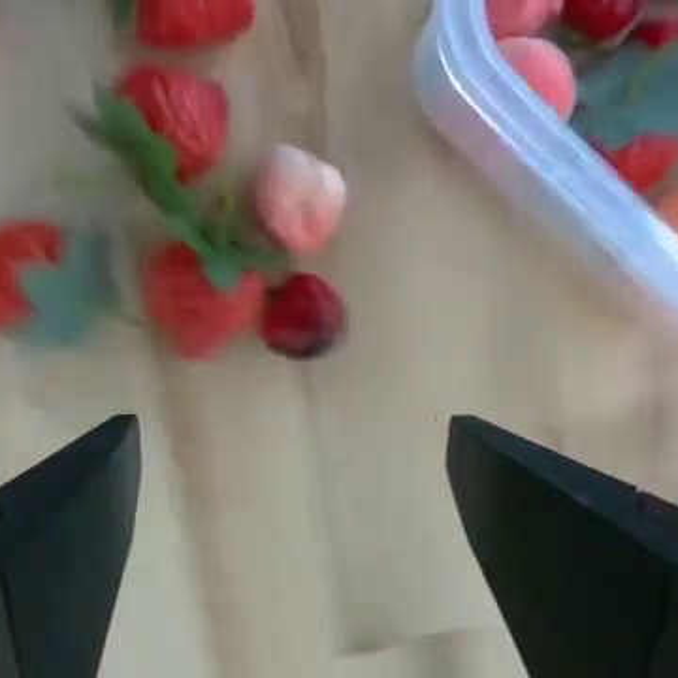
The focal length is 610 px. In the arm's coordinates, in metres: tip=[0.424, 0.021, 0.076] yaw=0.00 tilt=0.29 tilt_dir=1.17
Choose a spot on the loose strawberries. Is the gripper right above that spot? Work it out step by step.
Loose strawberries: pixel (187, 300)
Spot straight below the gripper: (258, 375)
Offset right in the image ~ -0.022 m
Offset up in the image ~ 0.024 m
Image right, in the arm's axes = (cos(yaw), sin(yaw)) = (cos(0.00), sin(0.00)) = (1.000, 0.000)
Image up, in the arm's axes = (-sin(yaw), cos(yaw)) = (0.000, 1.000)
Move = offset right * image right + offset up * image up = -0.022 * (1.000, 0.000) + 0.024 * (0.000, 1.000) = (-0.022, 0.024) m
New position = tip + move = (0.424, 0.021) + (-0.022, 0.024) = (0.402, 0.045) m
Distance to move = sqrt((-0.022)**2 + 0.024**2) = 0.033 m
Lined up (within 0.02 m)? 0.033 >= 0.02, so no
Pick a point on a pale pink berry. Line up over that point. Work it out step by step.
Pale pink berry: pixel (300, 198)
Spot straight below the gripper: (258, 375)
Offset right in the image ~ 0.009 m
Offset up in the image ~ 0.051 m
Image right, in the arm's axes = (cos(yaw), sin(yaw)) = (cos(0.00), sin(0.00)) = (1.000, 0.000)
Image up, in the arm's axes = (-sin(yaw), cos(yaw)) = (0.000, 1.000)
Move = offset right * image right + offset up * image up = 0.009 * (1.000, 0.000) + 0.051 * (0.000, 1.000) = (0.009, 0.051) m
New position = tip + move = (0.424, 0.021) + (0.009, 0.051) = (0.433, 0.072) m
Distance to move = sqrt(0.009**2 + 0.051**2) = 0.052 m
Lined up already (within 0.02 m)? 0.052 >= 0.02, so no
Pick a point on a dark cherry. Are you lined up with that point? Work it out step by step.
Dark cherry: pixel (302, 315)
Spot straight below the gripper: (258, 375)
Offset right in the image ~ 0.010 m
Offset up in the image ~ 0.020 m
Image right, in the arm's axes = (cos(yaw), sin(yaw)) = (cos(0.00), sin(0.00)) = (1.000, 0.000)
Image up, in the arm's axes = (-sin(yaw), cos(yaw)) = (0.000, 1.000)
Move = offset right * image right + offset up * image up = 0.010 * (1.000, 0.000) + 0.020 * (0.000, 1.000) = (0.010, 0.020) m
New position = tip + move = (0.424, 0.021) + (0.010, 0.020) = (0.434, 0.041) m
Distance to move = sqrt(0.010**2 + 0.020**2) = 0.022 m
Lined up (within 0.02 m)? 0.022 >= 0.02, so no
